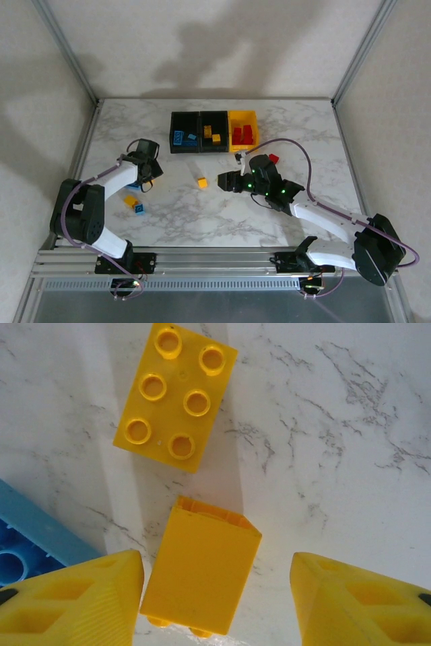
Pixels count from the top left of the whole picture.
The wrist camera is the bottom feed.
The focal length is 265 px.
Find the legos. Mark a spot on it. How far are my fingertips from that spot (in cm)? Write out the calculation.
Where the fingertips would meet: pixel (217, 565), depth ≈ 9.5 cm
Legos: pixel (176, 396), depth ≈ 9.1 cm
Forward = object depth - fingertip depth = 9.1 - 9.5 = -0.4 cm
Right of the fingertips ≈ -1.4 cm
Down from the fingertips ≈ -6.0 cm
Total distance = sqrt(forward^2 + right^2 + down^2) = sqrt((-0.4)^2 + (-1.4)^2 + (-6.0)^2) = 6.2 cm
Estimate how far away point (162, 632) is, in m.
0.121
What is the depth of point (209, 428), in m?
0.095
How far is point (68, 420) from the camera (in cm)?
11.0
